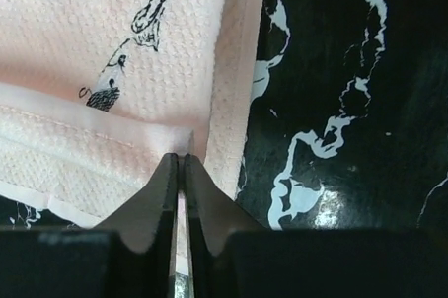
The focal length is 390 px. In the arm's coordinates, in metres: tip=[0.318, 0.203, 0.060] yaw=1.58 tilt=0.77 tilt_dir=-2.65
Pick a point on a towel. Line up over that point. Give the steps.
Towel: at (55, 6)
Spot straight below the gripper: (209, 143)
Error right in the image ≈ -0.088 m
Error up in the image ≈ 0.064 m
Image right, in the arm's axes = (cos(yaw), sin(yaw)) = (cos(1.58), sin(1.58)) = (-0.009, 1.000)
Image up, in the arm's axes = (-sin(yaw), cos(yaw)) = (-1.000, -0.009)
Move = error right × image right + error up × image up = -0.088 × (-0.009, 1.000) + 0.064 × (-1.000, -0.009) = (-0.063, -0.089) m
New position = tip + move = (0.318, 0.203) + (-0.063, -0.089) = (0.255, 0.114) m
Length of the move = √((-0.063)² + (-0.089)²) = 0.109 m
Already lined up (within 0.02 m)? 0.109 ≥ 0.02, so no
